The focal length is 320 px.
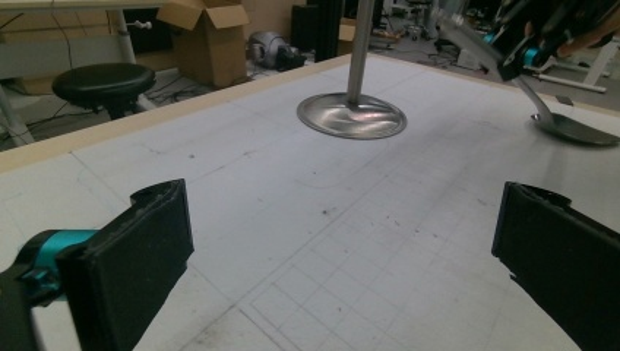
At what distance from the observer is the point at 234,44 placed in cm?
199.1

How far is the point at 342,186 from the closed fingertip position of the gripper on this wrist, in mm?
191

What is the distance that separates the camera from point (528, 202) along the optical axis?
7.3 centimetres

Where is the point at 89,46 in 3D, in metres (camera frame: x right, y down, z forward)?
(-1.146, -0.675, 1.637)

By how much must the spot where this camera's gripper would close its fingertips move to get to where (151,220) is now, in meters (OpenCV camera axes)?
(-0.045, 0.002, -0.044)

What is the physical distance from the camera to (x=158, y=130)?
0.374 metres

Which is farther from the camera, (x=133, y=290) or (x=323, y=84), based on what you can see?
(x=323, y=84)

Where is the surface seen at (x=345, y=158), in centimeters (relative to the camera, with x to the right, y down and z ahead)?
(3.9, -1.9, 34.7)

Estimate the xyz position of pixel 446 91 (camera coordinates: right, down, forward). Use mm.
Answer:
(245, -151, 568)

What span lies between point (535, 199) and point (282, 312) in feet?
0.516

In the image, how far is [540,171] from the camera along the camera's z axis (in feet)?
1.149

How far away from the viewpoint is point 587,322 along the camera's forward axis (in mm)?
61

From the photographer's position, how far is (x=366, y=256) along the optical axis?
232 mm

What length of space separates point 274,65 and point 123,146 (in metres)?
2.199

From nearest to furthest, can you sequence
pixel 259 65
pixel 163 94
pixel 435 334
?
pixel 435 334 < pixel 163 94 < pixel 259 65

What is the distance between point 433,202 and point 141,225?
0.270m

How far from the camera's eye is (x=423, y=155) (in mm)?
363

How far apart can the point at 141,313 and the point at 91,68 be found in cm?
137.0

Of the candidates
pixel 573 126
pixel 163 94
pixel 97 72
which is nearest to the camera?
pixel 573 126

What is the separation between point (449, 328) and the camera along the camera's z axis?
7.43 inches

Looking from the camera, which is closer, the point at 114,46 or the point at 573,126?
the point at 573,126

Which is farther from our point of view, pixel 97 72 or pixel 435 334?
pixel 97 72

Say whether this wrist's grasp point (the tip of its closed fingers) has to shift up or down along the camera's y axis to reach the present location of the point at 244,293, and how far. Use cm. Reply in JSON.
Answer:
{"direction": "down", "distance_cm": 6.7}

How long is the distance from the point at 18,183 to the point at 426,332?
0.348 m

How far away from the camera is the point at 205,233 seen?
0.242 m

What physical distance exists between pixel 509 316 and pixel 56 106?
210.1cm

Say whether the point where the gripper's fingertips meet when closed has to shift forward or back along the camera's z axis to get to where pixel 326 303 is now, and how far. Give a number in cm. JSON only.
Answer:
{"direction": "forward", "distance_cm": 8.4}
